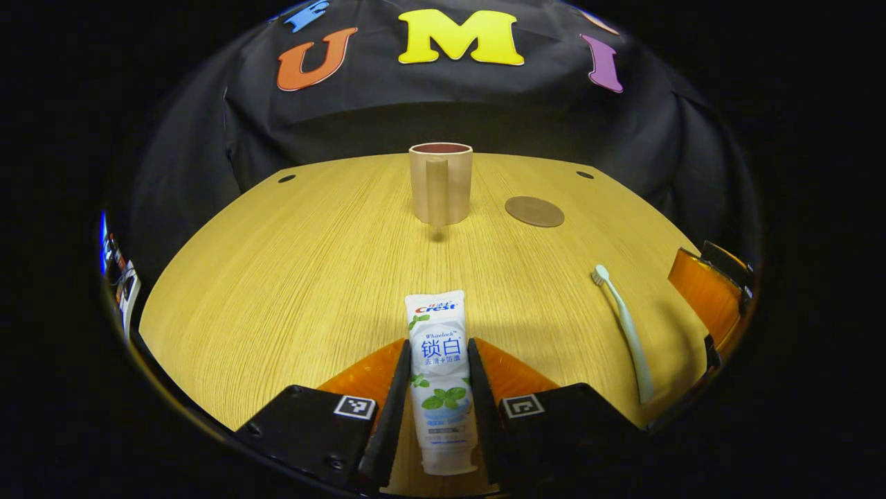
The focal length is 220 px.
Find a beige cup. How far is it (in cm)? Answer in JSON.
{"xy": [441, 189], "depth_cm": 19.8}
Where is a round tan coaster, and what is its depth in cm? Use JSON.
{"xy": [527, 208], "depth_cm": 28.9}
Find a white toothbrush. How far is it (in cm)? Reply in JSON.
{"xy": [601, 274], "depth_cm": 17.5}
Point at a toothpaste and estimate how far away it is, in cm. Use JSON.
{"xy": [435, 310], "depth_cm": 13.7}
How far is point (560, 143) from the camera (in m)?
0.52
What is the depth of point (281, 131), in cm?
45.3
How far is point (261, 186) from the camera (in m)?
0.42
